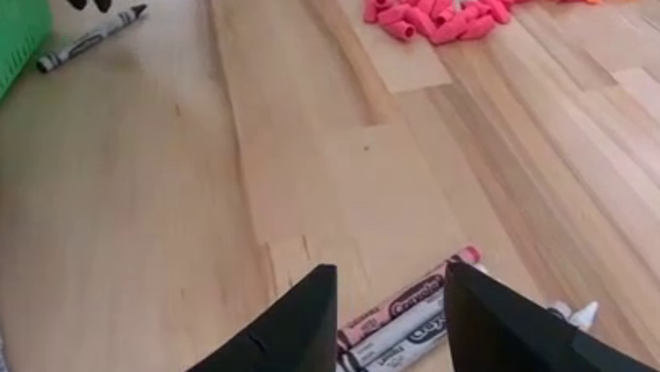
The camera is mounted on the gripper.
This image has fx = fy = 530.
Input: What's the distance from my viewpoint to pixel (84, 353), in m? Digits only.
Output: 0.210
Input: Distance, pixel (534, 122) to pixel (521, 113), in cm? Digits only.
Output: 0.9
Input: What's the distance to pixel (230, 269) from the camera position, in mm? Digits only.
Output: 234
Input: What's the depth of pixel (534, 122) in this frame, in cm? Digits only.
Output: 29.5
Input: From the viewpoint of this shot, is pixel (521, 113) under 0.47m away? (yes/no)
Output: Yes.
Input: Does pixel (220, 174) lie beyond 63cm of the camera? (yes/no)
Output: No.
